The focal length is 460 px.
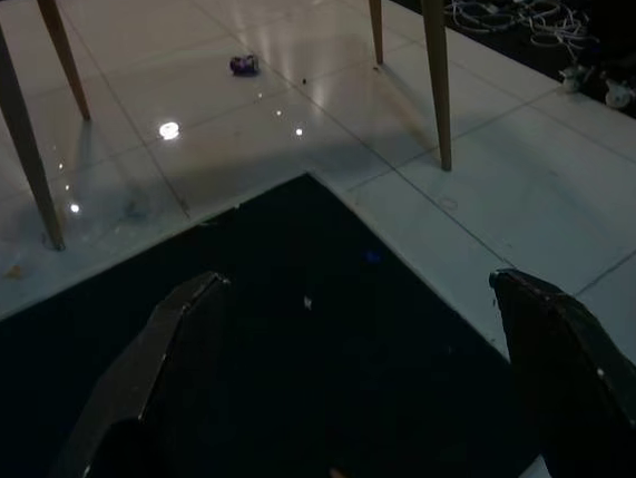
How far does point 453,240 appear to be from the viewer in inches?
41.22

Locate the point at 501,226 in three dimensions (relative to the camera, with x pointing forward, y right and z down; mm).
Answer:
(1067, 436, -29)

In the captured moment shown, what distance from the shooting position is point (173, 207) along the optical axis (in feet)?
3.81

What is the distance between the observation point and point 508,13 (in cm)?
171.6

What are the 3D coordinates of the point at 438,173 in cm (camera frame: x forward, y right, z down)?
(119.5, 31.9, -17.5)

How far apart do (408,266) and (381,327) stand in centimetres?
16.4

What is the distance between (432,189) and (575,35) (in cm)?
97.3

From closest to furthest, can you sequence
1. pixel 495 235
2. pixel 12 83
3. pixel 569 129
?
pixel 12 83 < pixel 495 235 < pixel 569 129

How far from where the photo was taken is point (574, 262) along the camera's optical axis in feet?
3.25

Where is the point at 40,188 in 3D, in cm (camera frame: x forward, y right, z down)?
(98.0, -59.4, -10.8)

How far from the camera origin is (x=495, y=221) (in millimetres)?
1078

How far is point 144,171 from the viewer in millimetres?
1260

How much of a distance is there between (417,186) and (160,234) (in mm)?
651

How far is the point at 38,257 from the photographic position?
1077 millimetres

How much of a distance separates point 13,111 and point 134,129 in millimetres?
516

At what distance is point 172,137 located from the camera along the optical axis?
1353 millimetres

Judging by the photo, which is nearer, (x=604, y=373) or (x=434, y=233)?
(x=604, y=373)

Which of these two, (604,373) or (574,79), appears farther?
(574,79)

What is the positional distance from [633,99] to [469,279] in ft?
2.79

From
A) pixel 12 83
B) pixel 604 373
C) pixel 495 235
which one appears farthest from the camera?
pixel 495 235

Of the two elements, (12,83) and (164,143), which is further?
(164,143)

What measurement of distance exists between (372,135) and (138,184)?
2.177 feet

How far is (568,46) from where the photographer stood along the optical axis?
60.67 inches
